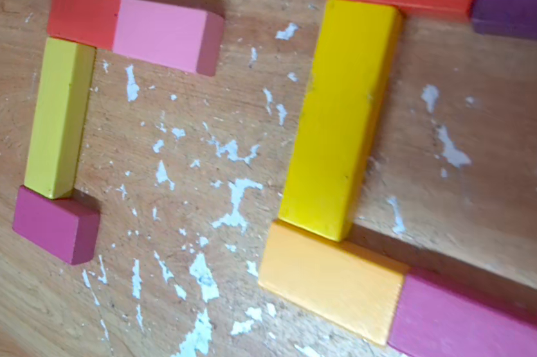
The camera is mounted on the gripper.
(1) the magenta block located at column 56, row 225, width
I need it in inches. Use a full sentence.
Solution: Edge to edge, the magenta block located at column 56, row 225 spans 1.2 inches.
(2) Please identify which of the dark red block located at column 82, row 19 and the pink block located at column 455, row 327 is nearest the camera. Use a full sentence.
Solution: Of the dark red block located at column 82, row 19 and the pink block located at column 455, row 327, the one in front from the camera's view is the pink block.
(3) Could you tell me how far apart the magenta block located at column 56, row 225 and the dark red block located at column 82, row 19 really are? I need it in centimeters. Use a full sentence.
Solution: The distance of the magenta block located at column 56, row 225 from the dark red block located at column 82, row 19 is about 11.4 centimeters.
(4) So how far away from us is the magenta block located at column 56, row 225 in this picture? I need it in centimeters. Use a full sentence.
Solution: The magenta block located at column 56, row 225 has a depth from the camera of 25.9 centimeters.
